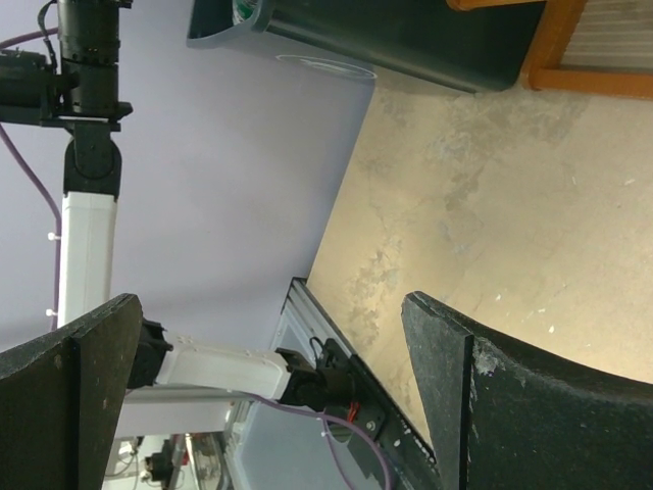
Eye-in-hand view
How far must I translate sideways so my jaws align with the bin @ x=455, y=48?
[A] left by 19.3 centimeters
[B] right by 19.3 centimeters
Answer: [B]
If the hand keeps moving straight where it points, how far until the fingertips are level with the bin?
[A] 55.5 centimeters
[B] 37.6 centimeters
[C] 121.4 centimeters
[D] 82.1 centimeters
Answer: [B]
